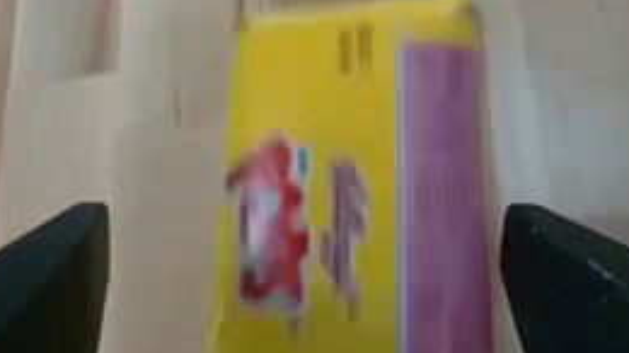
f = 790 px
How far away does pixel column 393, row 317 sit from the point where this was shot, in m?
0.105 meters

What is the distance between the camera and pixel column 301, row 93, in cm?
11.5 centimeters

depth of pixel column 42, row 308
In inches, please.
3.1 inches

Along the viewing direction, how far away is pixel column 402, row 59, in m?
0.113 meters

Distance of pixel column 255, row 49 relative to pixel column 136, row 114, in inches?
5.9 inches

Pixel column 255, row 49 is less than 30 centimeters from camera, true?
yep

